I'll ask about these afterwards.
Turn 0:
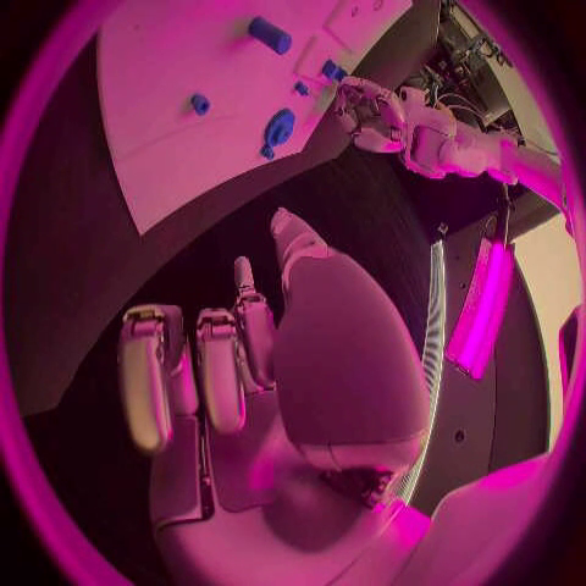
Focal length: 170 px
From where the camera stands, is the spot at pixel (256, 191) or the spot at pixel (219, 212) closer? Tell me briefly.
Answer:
Closer: the spot at pixel (219, 212)
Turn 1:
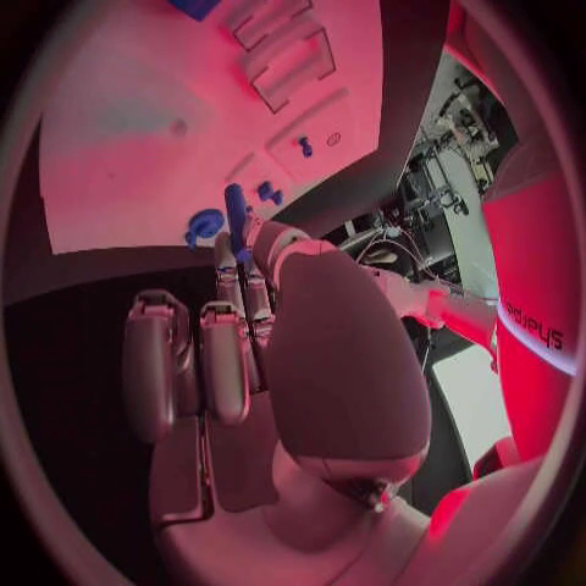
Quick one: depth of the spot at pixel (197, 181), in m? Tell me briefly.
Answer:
Estimated at 0.171 m.
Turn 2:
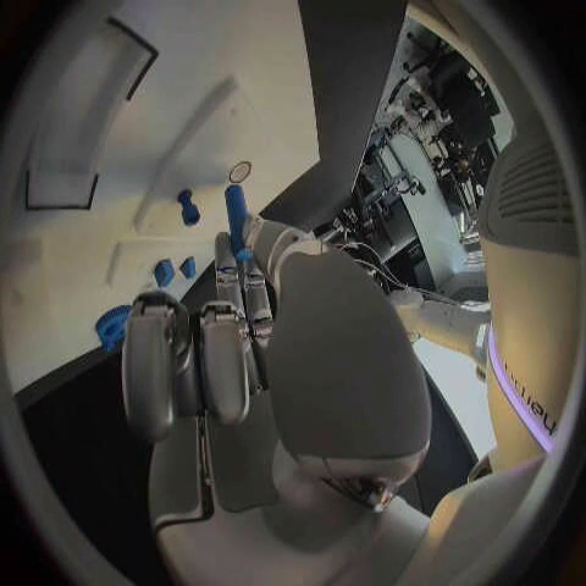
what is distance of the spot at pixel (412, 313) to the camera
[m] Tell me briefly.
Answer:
Maybe 0.379 m.
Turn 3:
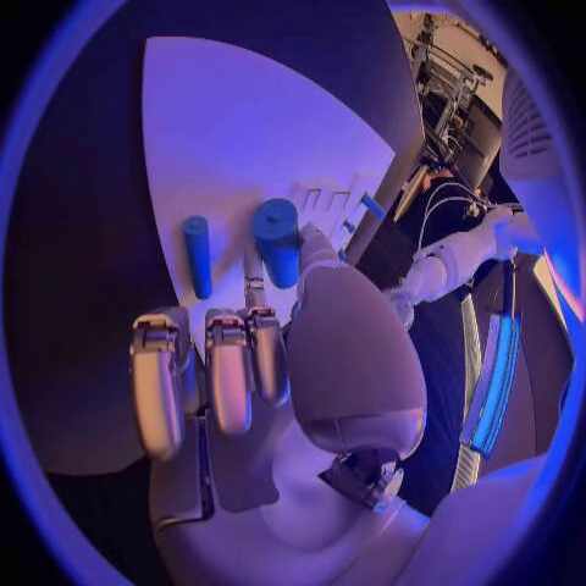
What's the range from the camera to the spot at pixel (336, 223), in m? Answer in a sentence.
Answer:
It's about 0.245 m away.
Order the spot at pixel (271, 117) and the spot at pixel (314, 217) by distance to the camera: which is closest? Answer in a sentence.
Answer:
The spot at pixel (271, 117) is closer to the camera.
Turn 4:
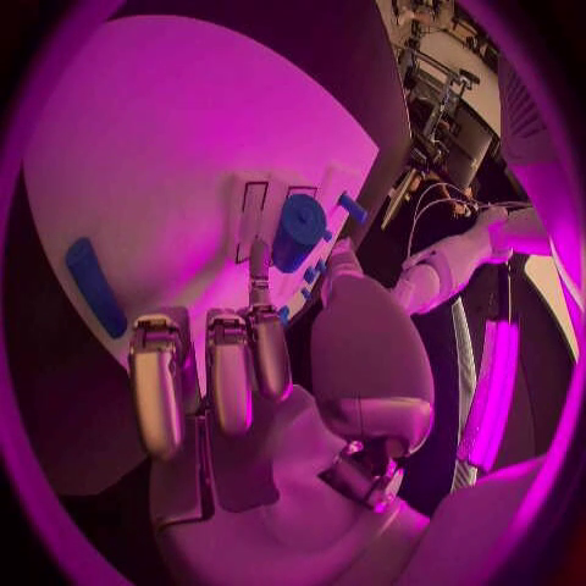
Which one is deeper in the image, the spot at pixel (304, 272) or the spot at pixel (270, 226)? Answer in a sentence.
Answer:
The spot at pixel (304, 272) is the more distant one.
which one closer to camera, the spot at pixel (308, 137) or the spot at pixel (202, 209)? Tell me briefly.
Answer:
Should be the spot at pixel (202, 209).
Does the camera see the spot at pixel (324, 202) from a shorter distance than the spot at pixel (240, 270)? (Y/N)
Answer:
N
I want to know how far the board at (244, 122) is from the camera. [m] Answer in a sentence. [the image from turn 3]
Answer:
Its depth is about 0.071 m.
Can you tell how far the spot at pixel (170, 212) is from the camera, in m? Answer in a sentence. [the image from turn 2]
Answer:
The spot at pixel (170, 212) sits about 0.107 m away.
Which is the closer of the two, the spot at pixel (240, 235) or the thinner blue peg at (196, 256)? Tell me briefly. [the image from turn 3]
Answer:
The thinner blue peg at (196, 256), I think.
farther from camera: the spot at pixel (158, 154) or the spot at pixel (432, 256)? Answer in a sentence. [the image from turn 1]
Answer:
The spot at pixel (432, 256) sits farther back.
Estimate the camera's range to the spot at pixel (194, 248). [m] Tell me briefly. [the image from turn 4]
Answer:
Maybe 0.101 m.
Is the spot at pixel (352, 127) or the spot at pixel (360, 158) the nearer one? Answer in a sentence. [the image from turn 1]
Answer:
The closer one is the spot at pixel (352, 127).
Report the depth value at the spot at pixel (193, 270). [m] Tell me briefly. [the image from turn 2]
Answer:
0.194 m or so.
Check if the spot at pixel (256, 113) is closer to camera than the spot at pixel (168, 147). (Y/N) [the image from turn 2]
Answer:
N
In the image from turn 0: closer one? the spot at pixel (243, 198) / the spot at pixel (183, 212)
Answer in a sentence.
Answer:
The spot at pixel (183, 212) is closer to the camera.
